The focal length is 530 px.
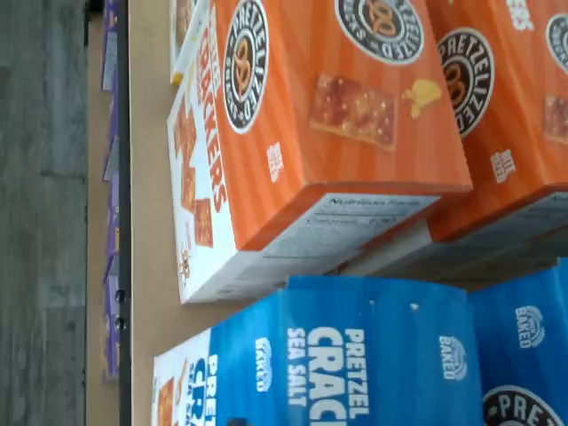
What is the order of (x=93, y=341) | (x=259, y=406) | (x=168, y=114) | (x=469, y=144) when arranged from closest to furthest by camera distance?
(x=259, y=406), (x=469, y=144), (x=168, y=114), (x=93, y=341)

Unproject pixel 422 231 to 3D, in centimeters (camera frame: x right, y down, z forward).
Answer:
(7.3, 0.5, 29.8)

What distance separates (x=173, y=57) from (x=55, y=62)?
2.969 ft

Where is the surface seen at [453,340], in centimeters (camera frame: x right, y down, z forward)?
(5.3, 3.8, 17.5)

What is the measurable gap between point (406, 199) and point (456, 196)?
0.066 feet

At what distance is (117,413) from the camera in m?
0.907

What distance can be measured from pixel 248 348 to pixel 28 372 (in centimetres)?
91.1

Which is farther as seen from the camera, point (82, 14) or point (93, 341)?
point (82, 14)

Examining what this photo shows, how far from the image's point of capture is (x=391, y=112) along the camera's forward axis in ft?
0.648

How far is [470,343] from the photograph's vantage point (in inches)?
7.06

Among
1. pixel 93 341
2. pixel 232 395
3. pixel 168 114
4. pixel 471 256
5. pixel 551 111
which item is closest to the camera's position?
pixel 232 395

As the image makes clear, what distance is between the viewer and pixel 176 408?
0.865 feet

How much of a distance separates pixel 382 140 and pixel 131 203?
232 millimetres

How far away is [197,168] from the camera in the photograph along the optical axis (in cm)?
30.2

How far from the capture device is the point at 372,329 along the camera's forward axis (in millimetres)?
163

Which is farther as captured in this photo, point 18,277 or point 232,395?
point 18,277

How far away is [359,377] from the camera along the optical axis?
0.156m

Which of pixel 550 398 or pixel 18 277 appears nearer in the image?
pixel 550 398

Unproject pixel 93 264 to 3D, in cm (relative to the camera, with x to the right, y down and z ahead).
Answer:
(-36.3, 7.6, 98.6)

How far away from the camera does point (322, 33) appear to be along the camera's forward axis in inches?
7.83

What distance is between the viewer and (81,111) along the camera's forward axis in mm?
1151

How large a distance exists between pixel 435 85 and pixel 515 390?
127 millimetres

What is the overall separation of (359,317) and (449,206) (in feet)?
0.441
